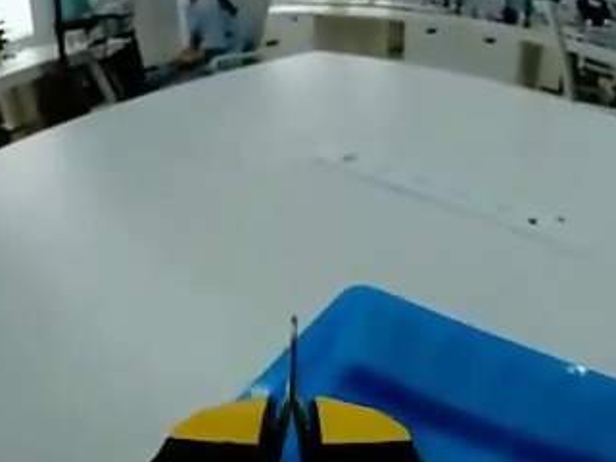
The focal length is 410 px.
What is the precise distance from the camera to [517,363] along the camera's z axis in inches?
5.89

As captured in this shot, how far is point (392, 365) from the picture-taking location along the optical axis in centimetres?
18.5

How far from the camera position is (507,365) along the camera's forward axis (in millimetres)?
152

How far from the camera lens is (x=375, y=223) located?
323mm

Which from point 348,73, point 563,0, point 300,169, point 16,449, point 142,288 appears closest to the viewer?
point 16,449

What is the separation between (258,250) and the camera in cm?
29.5

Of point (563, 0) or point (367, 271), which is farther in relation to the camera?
point (563, 0)

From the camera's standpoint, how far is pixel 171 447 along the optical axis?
0.074 meters

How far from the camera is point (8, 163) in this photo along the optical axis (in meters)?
0.454

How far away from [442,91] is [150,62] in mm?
4349

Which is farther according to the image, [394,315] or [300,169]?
[300,169]

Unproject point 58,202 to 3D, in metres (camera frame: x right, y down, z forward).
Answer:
(-0.254, -0.026, 0.358)

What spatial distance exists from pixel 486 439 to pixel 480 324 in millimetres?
81

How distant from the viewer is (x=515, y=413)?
6.16 inches

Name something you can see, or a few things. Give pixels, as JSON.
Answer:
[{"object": "tweezers", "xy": [290, 374]}]

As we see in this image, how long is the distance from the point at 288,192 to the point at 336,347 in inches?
8.20

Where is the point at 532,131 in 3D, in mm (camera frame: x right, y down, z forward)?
(324, -137, 506)

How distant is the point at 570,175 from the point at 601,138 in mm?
201
